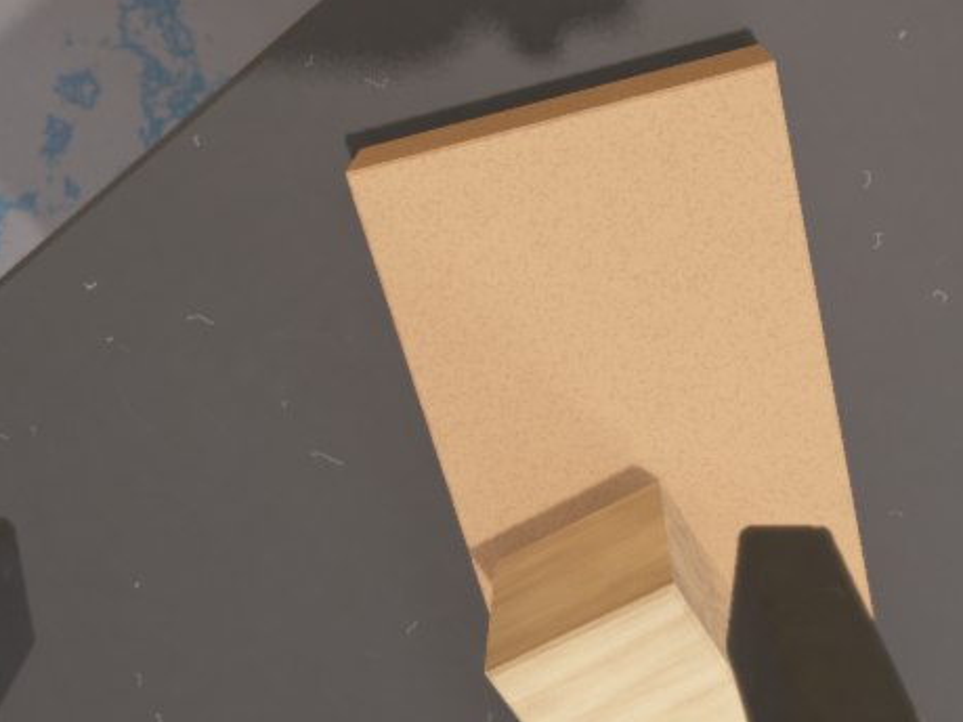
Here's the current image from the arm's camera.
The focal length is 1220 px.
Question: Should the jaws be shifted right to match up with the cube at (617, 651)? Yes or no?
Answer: Yes

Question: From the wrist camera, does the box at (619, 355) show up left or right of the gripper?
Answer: Right

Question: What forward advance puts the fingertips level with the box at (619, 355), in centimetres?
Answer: 16.5 centimetres

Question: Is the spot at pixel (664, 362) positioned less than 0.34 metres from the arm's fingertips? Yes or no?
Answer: Yes

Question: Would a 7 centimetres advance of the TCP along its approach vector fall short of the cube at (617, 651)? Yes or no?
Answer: Yes

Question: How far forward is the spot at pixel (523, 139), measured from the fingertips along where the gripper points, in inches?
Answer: 6.6 inches

